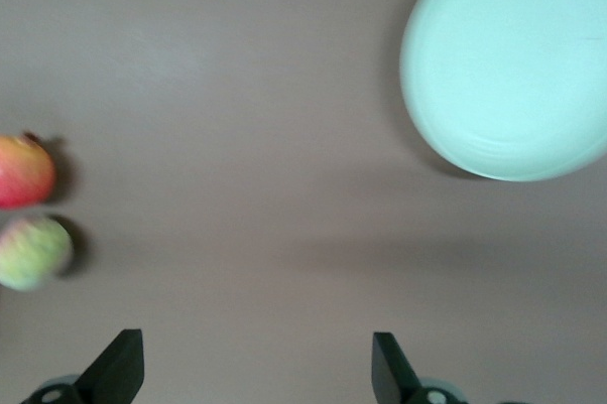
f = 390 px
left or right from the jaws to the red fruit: Left
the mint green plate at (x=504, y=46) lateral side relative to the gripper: Right
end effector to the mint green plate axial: 23.3 centimetres
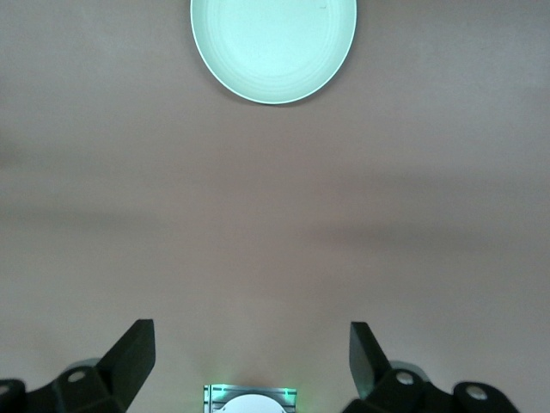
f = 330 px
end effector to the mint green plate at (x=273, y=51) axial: 34.8 centimetres
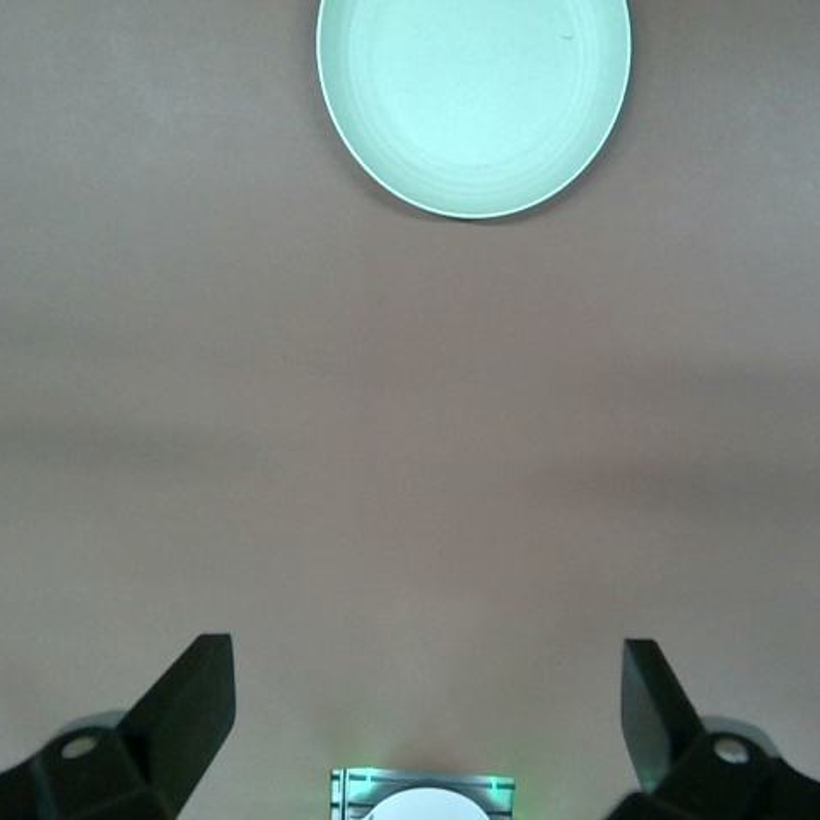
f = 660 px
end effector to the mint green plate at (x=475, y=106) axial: 36.8 centimetres
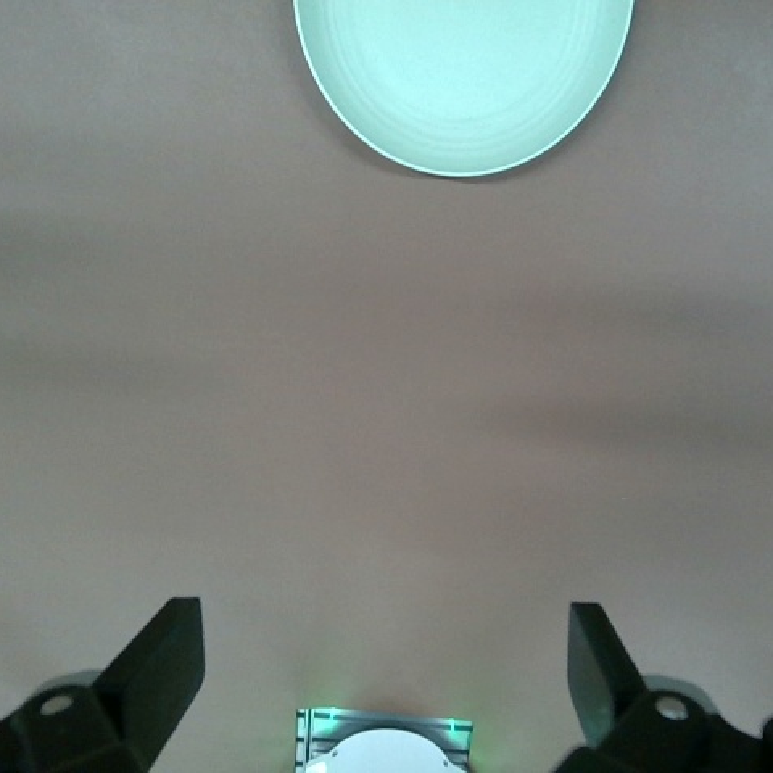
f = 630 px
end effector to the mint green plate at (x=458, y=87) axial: 31.3 centimetres
